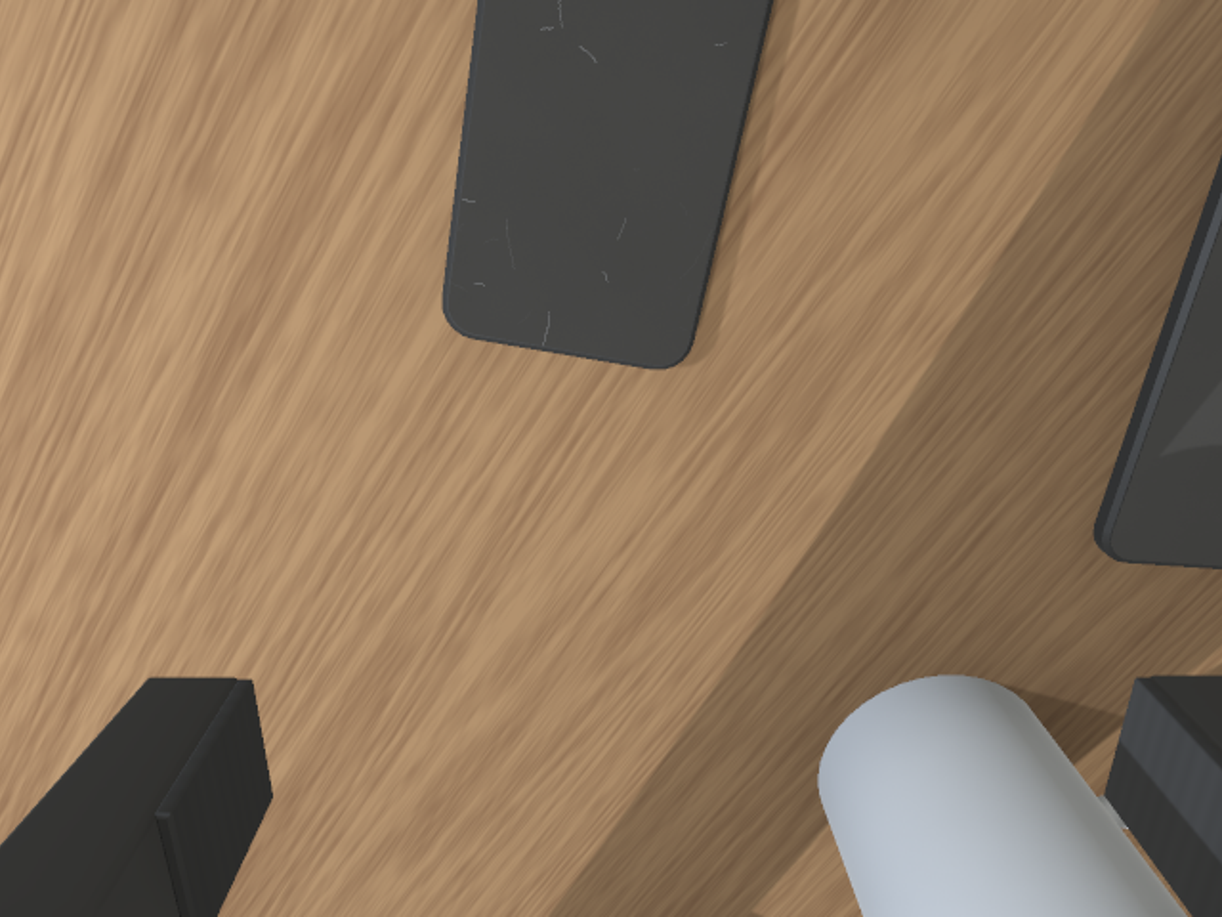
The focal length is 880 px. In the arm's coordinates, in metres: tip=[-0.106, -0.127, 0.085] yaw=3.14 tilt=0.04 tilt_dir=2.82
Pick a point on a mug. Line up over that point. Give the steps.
Mug: pixel (974, 812)
Where the gripper would land: (612, 343)
Gap right in the picture ≈ 0.100 m
Gap up in the picture ≈ -0.125 m
Picture right, in the arm's axes = (cos(yaw), sin(yaw)) = (cos(3.14), sin(3.14)) = (-1.000, 0.002)
Picture up, in the arm's axes = (-sin(yaw), cos(yaw)) = (-0.002, -1.000)
Move = gap right · picture right + gap up · picture up = 0.100 · (-1.000, 0.002) + (-0.125) · (-0.002, -1.000) = (-0.100, 0.125) m
Goal = tip + move = (-0.106, -0.127) + (-0.100, 0.125) = (-0.206, -0.002) m
Length of the move = √((-0.100)² + 0.125²) = 0.160 m
Lined up before the move (within 0.02 m)? 0.160 ≥ 0.02, so no
